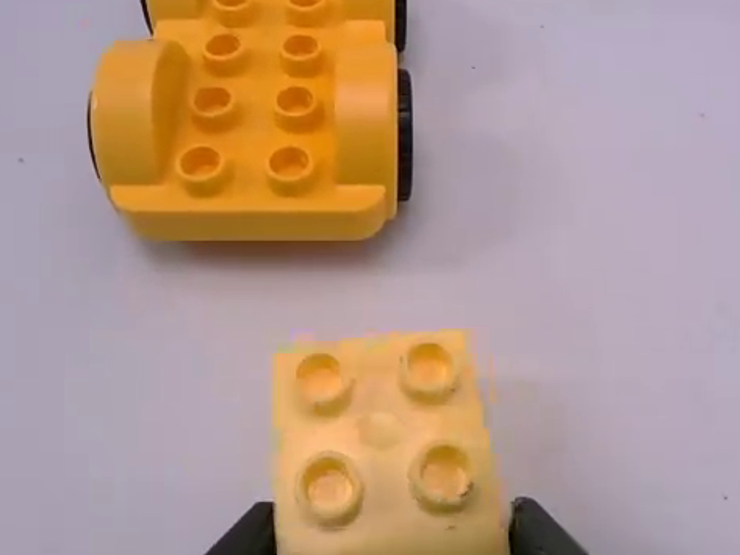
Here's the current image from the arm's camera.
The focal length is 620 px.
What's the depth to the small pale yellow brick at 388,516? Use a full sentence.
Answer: The distance from the camera to the small pale yellow brick at 388,516 is 84 mm.
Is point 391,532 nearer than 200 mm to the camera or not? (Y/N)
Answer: Y.
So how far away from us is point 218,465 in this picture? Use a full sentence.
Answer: Looking through the camera, point 218,465 is about 109 mm away.
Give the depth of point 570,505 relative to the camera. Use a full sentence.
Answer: Along the camera's viewing axis, point 570,505 is 104 mm out.
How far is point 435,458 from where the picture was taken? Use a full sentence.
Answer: The estimated depth of point 435,458 from the camera is 87 mm.
